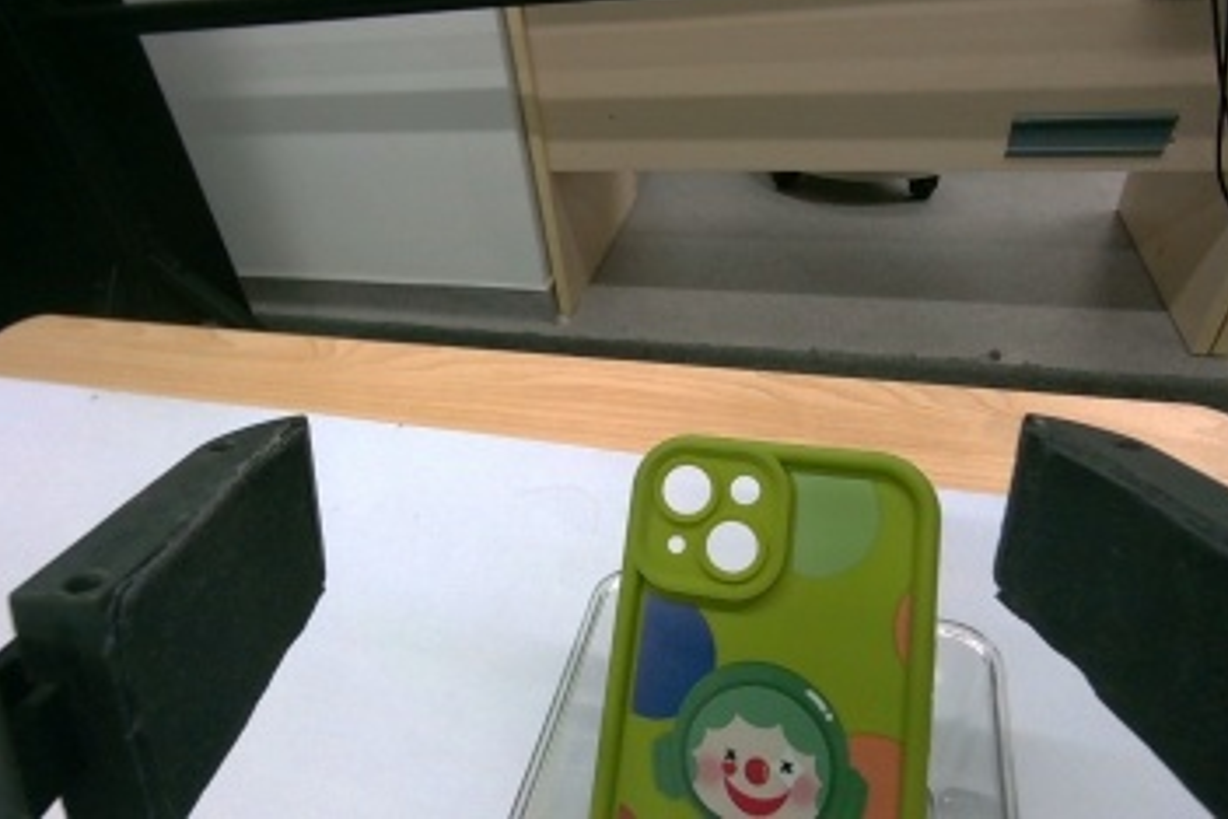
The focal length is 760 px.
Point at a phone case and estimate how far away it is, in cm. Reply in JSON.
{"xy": [771, 652], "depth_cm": 18.2}
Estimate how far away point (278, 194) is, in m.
1.644
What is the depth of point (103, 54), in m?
1.240
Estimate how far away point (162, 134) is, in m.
1.316
